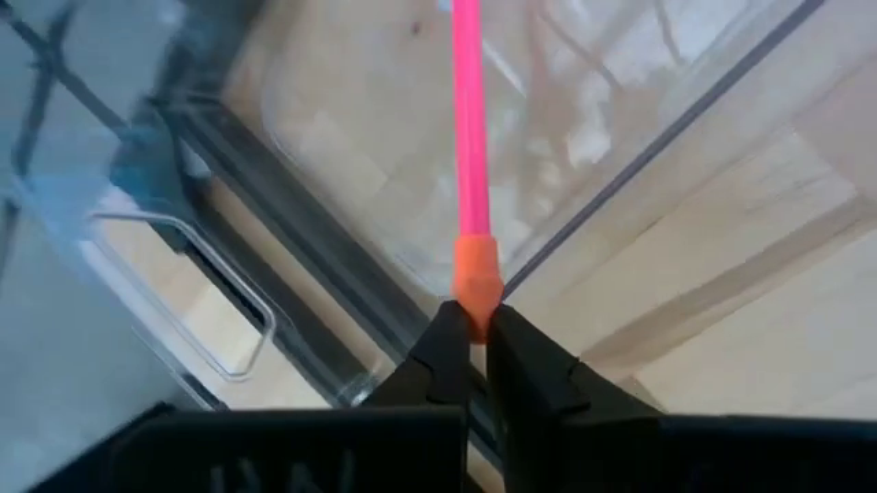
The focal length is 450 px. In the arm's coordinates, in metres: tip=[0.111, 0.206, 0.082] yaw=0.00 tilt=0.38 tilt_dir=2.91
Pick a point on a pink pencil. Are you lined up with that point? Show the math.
Pink pencil: at (466, 125)
Spot straight below the gripper: (545, 241)
Error right in the image ≈ -0.009 m
Error up in the image ≈ 0.048 m
Image right, in the arm's axes = (cos(yaw), sin(yaw)) = (cos(0.00), sin(0.00)) = (1.000, 0.000)
Image up, in the arm's axes = (-sin(yaw), cos(yaw)) = (0.000, 1.000)
Move = error right × image right + error up × image up = -0.009 × (1.000, 0.000) + 0.048 × (0.000, 1.000) = (-0.009, 0.048) m
Target = tip + move = (0.111, 0.206) + (-0.009, 0.048) = (0.102, 0.254) m
Length of the move = √((-0.009)² + 0.048²) = 0.049 m
Lined up (within 0.02 m)? 0.049 ≥ 0.02, so no
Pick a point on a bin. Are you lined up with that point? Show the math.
Bin: at (576, 82)
Spot straight below the gripper: (545, 241)
Error right in the image ≈ 0.009 m
Error up in the image ≈ 0.065 m
Image right, in the arm's axes = (cos(yaw), sin(yaw)) = (cos(0.00), sin(0.00)) = (1.000, 0.000)
Image up, in the arm's axes = (-sin(yaw), cos(yaw)) = (0.000, 1.000)
Move = error right × image right + error up × image up = 0.009 × (1.000, 0.000) + 0.065 × (0.000, 1.000) = (0.009, 0.065) m
Target = tip + move = (0.111, 0.206) + (0.009, 0.065) = (0.120, 0.271) m
Length of the move = √(0.009² + 0.065²) = 0.066 m
Lined up (within 0.02 m)? 0.066 ≥ 0.02, so no
